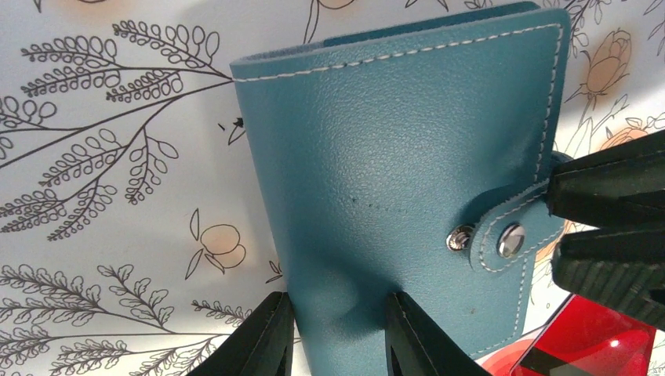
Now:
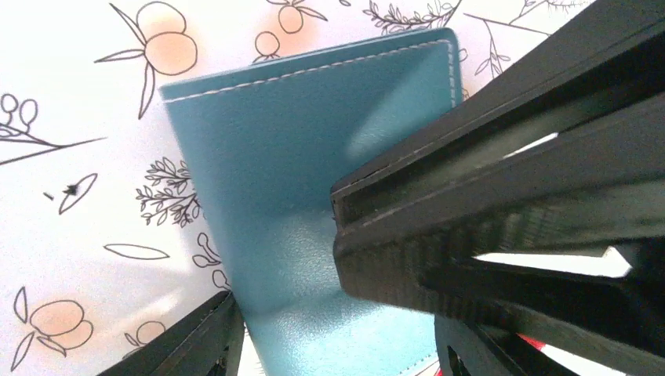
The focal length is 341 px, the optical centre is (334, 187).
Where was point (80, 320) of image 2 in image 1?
[236, 244]
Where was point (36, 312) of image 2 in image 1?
[205, 232]
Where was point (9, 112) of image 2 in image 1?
[198, 44]
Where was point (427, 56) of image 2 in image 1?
moved
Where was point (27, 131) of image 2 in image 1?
[210, 63]
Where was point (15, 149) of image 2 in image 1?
[200, 80]
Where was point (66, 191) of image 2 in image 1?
[235, 123]
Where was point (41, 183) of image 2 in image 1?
[217, 114]
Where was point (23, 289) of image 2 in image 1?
[197, 211]
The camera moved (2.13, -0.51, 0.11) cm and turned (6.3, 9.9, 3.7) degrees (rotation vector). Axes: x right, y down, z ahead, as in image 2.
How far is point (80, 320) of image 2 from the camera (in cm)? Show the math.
In image 1: (236, 244)
Lens distortion: small
Corrected for the turn = (236, 244) rotated by (-6.3, -9.9, -3.7) degrees = (170, 298)
Parallax in x = 170 - 80 = 90 px
Pixels from centre = 170 - 334 = -164 px
Depth = (focal length * move right - pixels from centre * move ahead) / parallax = (341 * 2.13 - (-164) * 0.11) / 90 = (726.33 - (-18.04)) / 90 = 744.37 / 90 = 8.3 cm
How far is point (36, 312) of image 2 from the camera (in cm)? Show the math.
In image 1: (205, 232)
Lens distortion: small
Corrected for the turn = (205, 232) rotated by (-6.3, -9.9, -3.7) degrees = (133, 288)
Parallax in x = 133 - 36 = 97 px
Pixels from centre = 133 - 334 = -201 px
Depth = (focal length * move right - pixels from centre * move ahead) / parallax = (341 * 2.13 - (-201) * 0.11) / 97 = (726.33 - (-22.11)) / 97 = 748.44 / 97 = 7.7 cm
